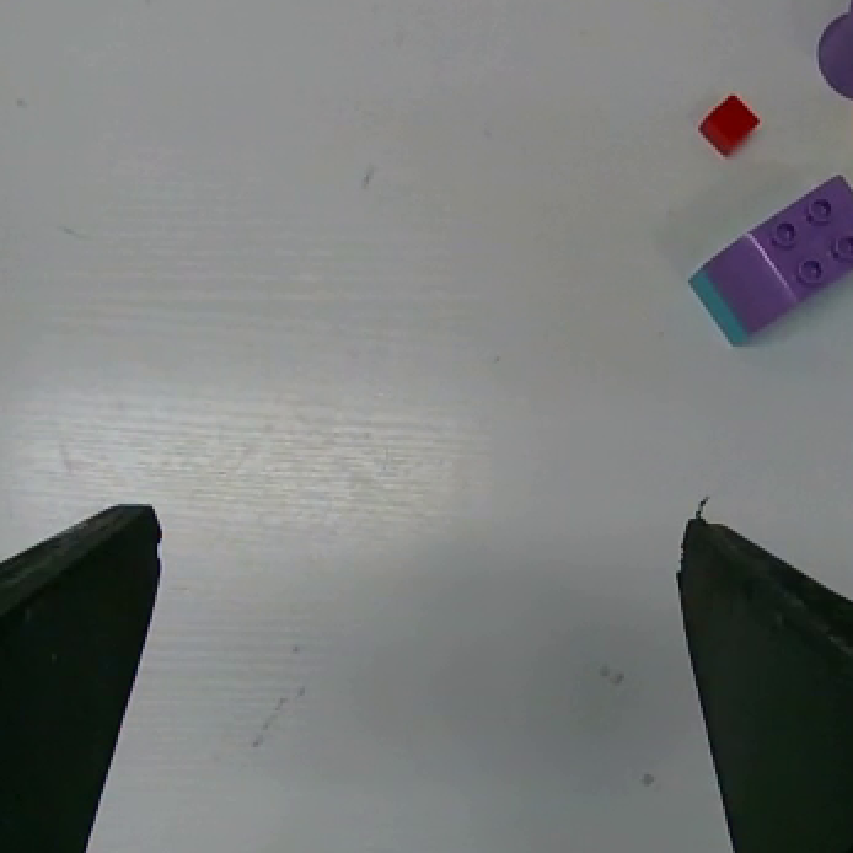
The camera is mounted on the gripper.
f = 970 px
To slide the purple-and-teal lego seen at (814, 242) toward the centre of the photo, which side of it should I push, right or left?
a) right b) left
a
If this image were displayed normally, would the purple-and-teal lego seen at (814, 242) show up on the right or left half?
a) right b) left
a
